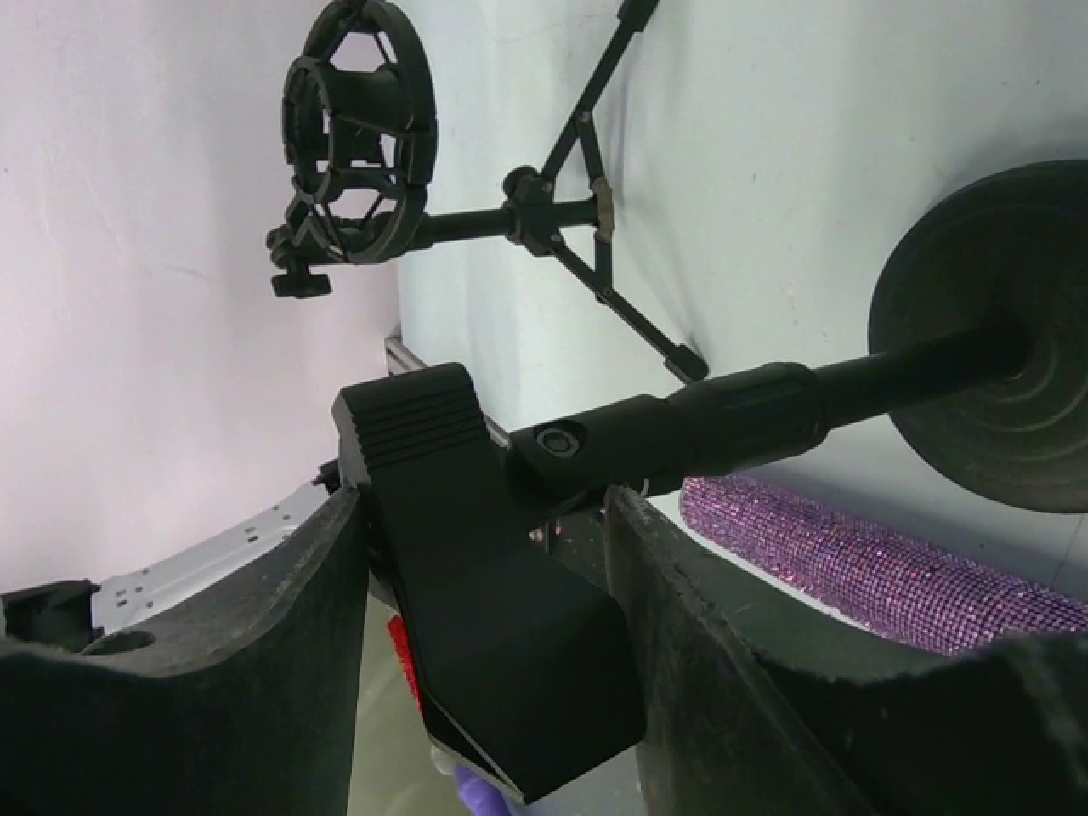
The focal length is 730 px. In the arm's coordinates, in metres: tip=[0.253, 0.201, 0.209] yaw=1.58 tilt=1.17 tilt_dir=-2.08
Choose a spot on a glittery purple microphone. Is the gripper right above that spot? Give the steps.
Glittery purple microphone: pixel (925, 595)
Where the gripper would land: (849, 409)
Offset right in the picture ≈ -0.003 m
Offset up in the picture ≈ -0.084 m
Picture right, in the arm's axes = (cos(yaw), sin(yaw)) = (cos(1.58), sin(1.58)) = (-0.009, 1.000)
Picture up, in the arm's axes = (-sin(yaw), cos(yaw)) = (-1.000, -0.009)
Move = offset right * picture right + offset up * picture up = -0.003 * (-0.009, 1.000) + (-0.084) * (-1.000, -0.009) = (0.084, -0.002) m
Goal = tip + move = (0.253, 0.201) + (0.084, -0.002) = (0.337, 0.199) m
Length of the move = sqrt(0.084^2 + (-0.002)^2) = 0.084 m
Lined up (within 0.02 m)? 0.084 >= 0.02, so no
